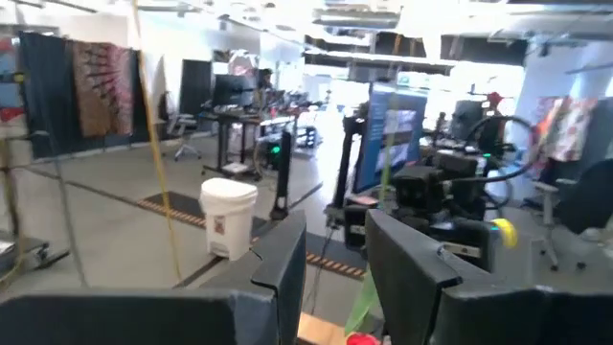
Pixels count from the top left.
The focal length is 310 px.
closer to camera: the point at (556, 127) or the point at (563, 263)?
=> The point at (563, 263).
What's the z-distance of the point at (198, 69) from the camera in metres?
=> Roughly 5.01 meters.
Estimate how far from the lens the point at (327, 123) is. Report lengths in metres.
=> Roughly 5.37 meters.
Checking: how far is the point at (556, 127) from the point at (129, 52) in metres?
=> Roughly 6.67 meters.
Where along the depth axis is the point at (129, 52), counting from the camera in metres?
=> Roughly 4.73 meters.
